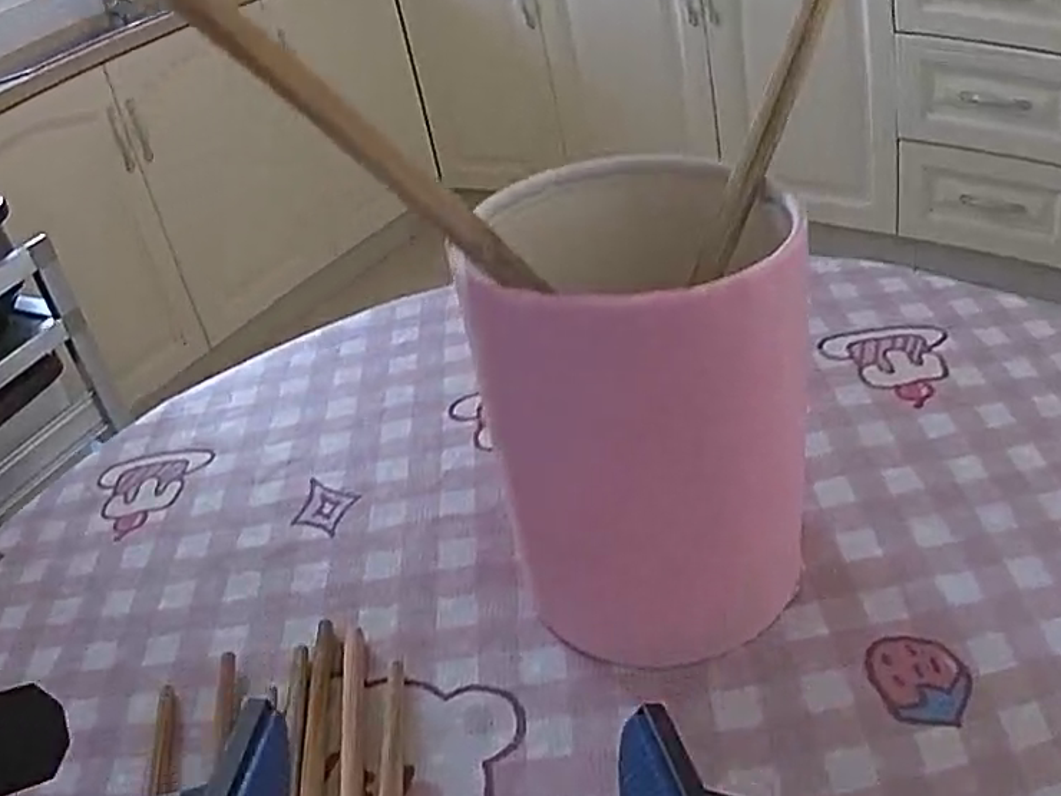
**Question:** how wide the pink cup located at <640, 400> is?
**Answer:** 72 millimeters wide.

**Question:** Compute the real length of the pink cup located at <640, 400>.
**Answer:** Roughly 131 millimeters at its longest.

**Question:** Camera distance of the pink cup located at <640, 400>?
**Answer:** That's 171 millimeters.

